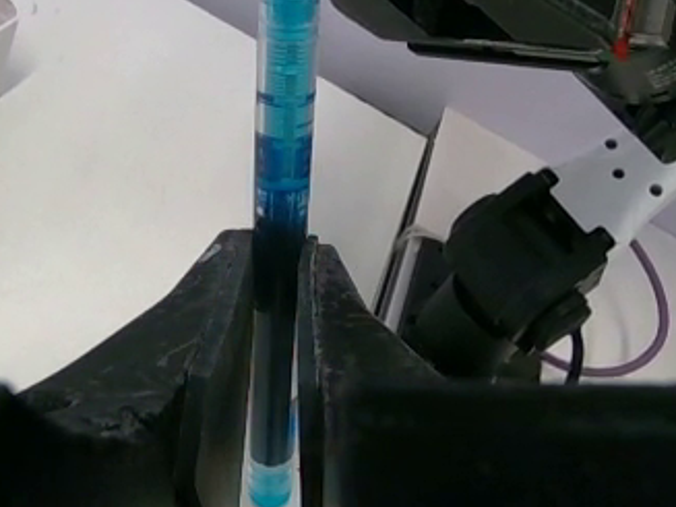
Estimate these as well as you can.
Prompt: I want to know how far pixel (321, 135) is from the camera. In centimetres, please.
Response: approximately 67.4 centimetres

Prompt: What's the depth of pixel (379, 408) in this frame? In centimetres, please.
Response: approximately 3.5 centimetres

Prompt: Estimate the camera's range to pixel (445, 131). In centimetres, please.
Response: approximately 74.6 centimetres

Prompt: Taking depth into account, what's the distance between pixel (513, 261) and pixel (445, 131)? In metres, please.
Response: approximately 0.307 metres

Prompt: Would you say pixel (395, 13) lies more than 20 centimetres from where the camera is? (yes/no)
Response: no

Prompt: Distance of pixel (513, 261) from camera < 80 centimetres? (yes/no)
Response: yes

